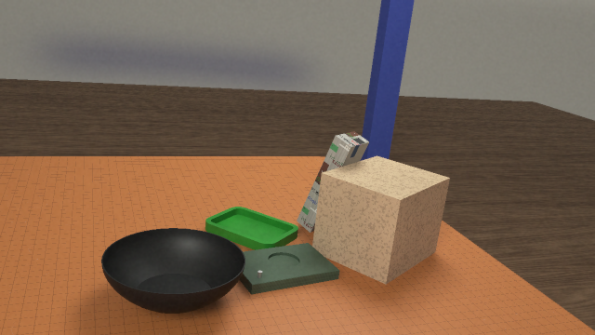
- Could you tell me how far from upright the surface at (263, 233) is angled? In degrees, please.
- 90 degrees.
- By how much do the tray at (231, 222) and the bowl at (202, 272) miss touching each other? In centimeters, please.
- 8.3 cm.
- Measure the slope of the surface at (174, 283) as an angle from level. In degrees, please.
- 0 degrees.
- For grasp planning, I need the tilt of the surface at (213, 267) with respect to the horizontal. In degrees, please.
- 42 degrees.
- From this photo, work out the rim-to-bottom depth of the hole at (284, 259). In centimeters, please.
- 0.4 cm.
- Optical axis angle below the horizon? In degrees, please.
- 18 degrees.
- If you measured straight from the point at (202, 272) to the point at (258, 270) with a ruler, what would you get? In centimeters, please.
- 6.3 cm.
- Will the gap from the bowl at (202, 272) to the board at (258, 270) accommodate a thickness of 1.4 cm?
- Yes.
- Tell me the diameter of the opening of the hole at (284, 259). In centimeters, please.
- 3.7 cm.
